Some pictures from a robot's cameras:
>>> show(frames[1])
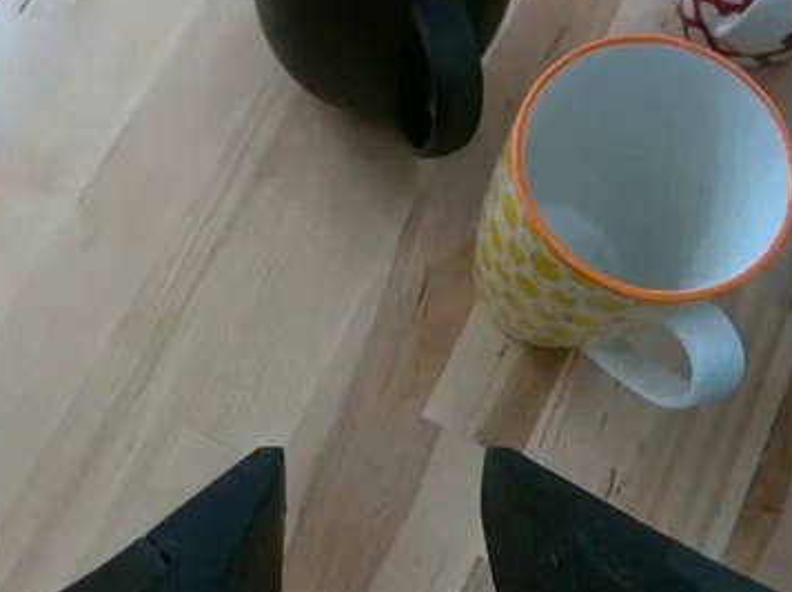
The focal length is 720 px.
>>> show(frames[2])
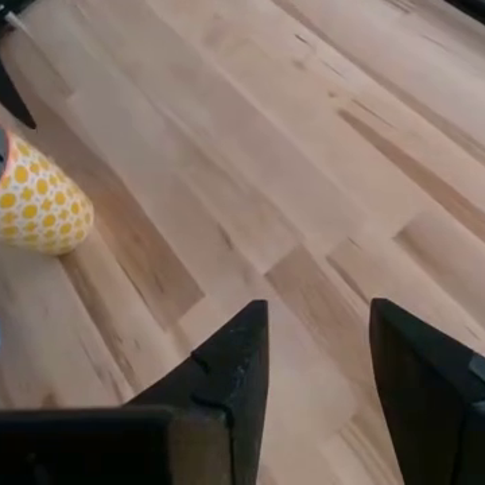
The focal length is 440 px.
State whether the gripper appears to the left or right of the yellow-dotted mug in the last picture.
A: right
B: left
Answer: A
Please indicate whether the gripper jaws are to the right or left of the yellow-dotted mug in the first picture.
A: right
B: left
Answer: B
